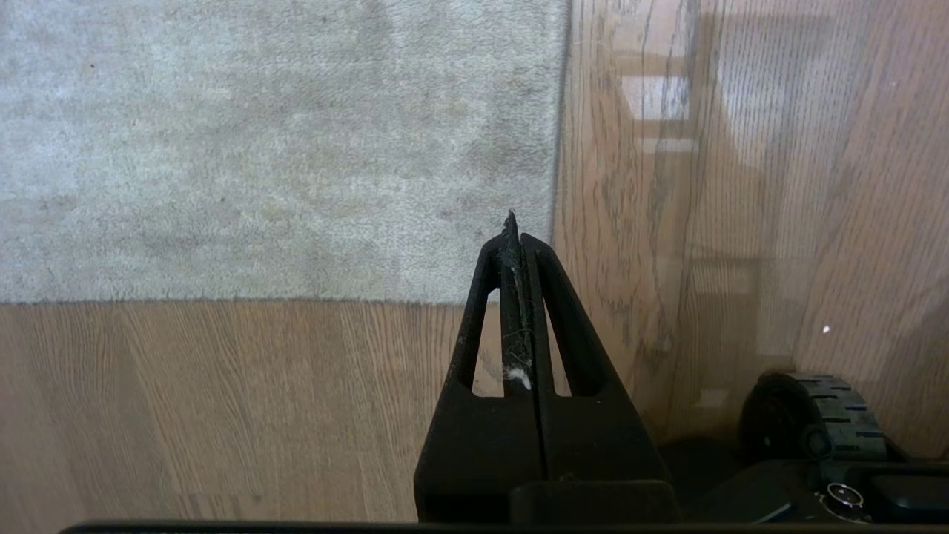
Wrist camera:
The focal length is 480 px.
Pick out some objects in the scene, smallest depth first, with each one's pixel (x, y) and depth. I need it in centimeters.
beige rug: [150, 149], 47.1 cm
black rubber wheel: [785, 416], 49.0 cm

